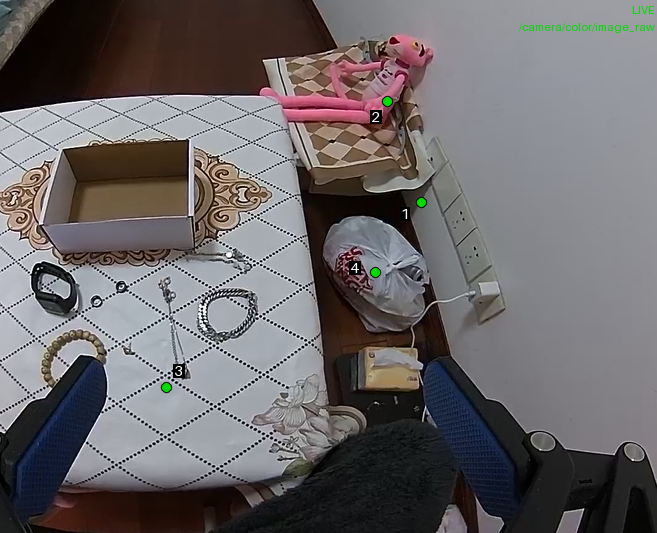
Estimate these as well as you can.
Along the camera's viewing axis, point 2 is 835 millimeters out.
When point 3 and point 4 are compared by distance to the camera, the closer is point 3.
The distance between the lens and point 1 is 963 millimeters.
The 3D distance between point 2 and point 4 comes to 403 millimeters.
